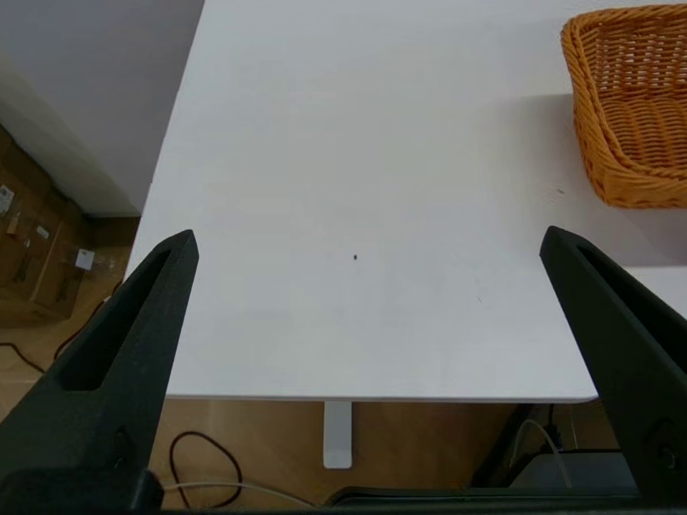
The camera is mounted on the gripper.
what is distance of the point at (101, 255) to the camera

1344 millimeters

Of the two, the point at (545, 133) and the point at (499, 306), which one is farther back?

the point at (545, 133)

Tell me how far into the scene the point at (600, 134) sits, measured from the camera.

344 millimeters

